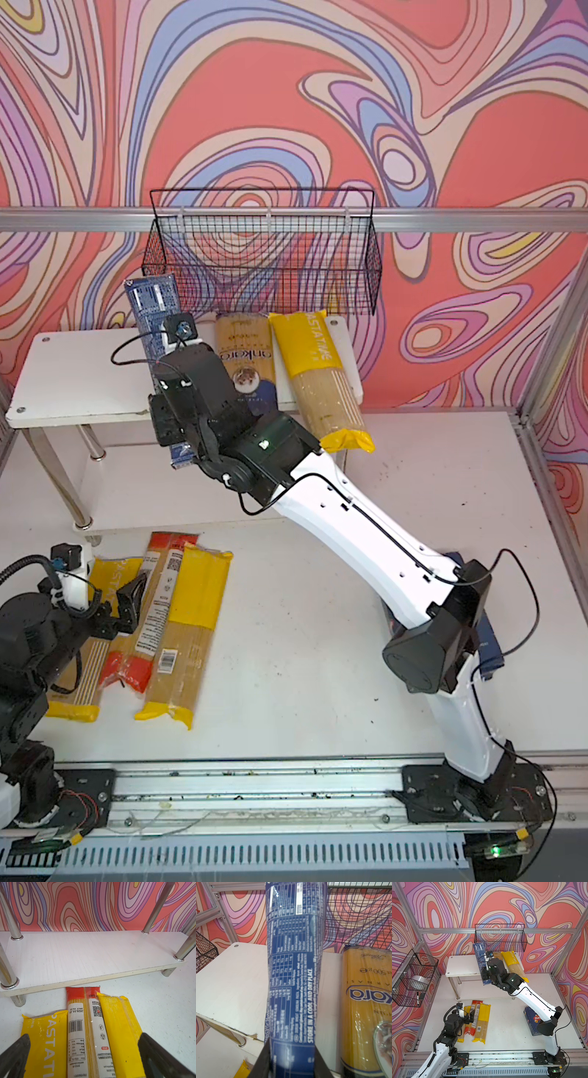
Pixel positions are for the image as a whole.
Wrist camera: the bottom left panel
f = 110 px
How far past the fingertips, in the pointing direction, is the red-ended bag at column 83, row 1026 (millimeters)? Around 85 mm
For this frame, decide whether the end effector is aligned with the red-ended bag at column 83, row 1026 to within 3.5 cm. No
